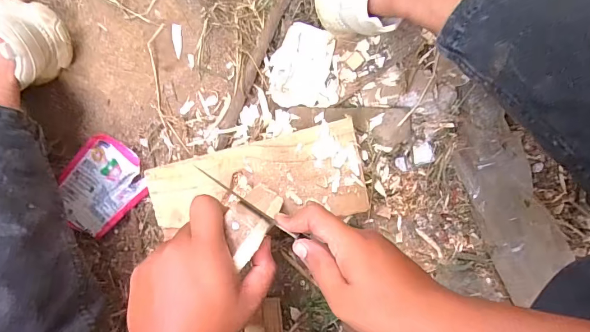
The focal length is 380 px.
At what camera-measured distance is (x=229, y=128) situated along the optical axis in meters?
0.524

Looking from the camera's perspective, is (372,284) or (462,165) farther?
(462,165)

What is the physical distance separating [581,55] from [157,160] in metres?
0.486

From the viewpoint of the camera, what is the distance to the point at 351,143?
18.07 inches

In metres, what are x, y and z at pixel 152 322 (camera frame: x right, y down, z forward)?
(-0.106, 0.117, 0.280)

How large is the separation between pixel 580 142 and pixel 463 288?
0.274m

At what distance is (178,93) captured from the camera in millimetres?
516

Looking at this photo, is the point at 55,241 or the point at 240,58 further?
the point at 240,58

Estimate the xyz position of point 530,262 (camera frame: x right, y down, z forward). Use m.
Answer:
(0.313, 0.128, 0.499)

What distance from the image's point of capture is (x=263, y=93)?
52.4 centimetres

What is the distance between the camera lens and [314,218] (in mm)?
312

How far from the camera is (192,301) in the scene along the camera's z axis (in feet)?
0.933

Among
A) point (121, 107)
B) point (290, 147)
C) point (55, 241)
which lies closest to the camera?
point (55, 241)

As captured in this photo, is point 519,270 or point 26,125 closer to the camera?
point 26,125

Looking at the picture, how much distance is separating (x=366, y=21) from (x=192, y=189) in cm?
28.0

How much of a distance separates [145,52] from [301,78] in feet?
0.690

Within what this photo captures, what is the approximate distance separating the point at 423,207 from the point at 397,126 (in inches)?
4.80

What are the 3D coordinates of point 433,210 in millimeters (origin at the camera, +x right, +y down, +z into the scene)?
(194, 62, 525)

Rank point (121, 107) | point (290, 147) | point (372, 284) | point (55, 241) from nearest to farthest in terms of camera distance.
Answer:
point (372, 284) → point (55, 241) → point (290, 147) → point (121, 107)

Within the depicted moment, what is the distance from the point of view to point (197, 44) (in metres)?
0.509

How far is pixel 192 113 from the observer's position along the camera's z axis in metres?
0.523

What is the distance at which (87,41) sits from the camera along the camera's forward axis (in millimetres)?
492

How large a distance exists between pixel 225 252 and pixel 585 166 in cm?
30.0
